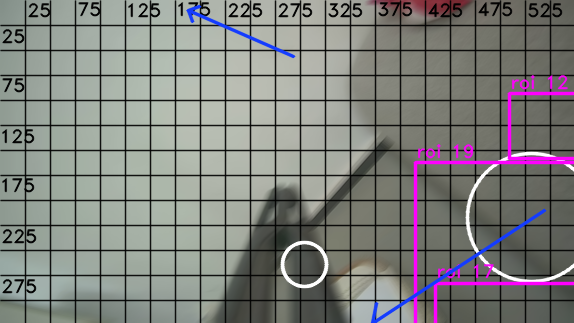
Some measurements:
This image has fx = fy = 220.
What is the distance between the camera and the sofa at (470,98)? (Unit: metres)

0.184

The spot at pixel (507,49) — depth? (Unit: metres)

0.159

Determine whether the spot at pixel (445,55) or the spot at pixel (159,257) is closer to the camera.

spot at pixel (445,55)

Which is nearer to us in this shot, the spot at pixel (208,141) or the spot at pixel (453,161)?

spot at pixel (453,161)

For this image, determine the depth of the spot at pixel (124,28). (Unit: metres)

0.434

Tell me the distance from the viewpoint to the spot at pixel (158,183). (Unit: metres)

0.636

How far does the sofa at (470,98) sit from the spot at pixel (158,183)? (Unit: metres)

0.704

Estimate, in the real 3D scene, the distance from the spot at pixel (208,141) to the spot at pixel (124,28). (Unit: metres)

0.293

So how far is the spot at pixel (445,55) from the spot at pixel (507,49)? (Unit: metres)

0.060

